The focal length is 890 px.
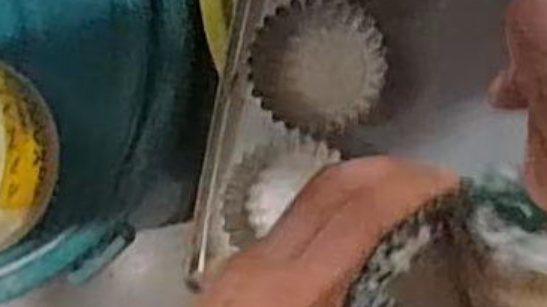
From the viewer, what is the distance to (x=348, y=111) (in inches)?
25.32

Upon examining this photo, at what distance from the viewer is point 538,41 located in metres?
0.231

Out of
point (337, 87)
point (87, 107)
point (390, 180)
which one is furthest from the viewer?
point (87, 107)

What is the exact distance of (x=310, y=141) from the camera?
64.5 centimetres

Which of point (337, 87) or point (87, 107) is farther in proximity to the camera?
point (87, 107)

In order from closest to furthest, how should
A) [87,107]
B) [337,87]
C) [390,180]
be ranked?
[390,180]
[337,87]
[87,107]

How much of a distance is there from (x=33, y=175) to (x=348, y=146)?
0.223 m

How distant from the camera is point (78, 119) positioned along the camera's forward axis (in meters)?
0.711

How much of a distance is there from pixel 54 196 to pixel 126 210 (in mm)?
56

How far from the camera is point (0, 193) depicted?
23.33 inches

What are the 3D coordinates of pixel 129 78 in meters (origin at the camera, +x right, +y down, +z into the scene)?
(-0.112, -0.059, 0.706)

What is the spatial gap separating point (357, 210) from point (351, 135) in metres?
0.290

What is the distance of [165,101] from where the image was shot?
0.713m

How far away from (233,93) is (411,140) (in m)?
0.135

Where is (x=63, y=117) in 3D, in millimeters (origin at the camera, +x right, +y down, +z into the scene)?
(-164, -29, 711)

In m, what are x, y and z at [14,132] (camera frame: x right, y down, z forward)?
(-0.171, -0.014, 0.604)

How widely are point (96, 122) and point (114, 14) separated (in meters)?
0.086

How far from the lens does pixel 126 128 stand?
27.94 inches

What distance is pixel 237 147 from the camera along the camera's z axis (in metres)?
0.647

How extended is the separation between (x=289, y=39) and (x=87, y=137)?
0.610 ft

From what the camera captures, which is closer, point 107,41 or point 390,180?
point 390,180

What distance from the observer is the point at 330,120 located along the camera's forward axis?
0.644 meters
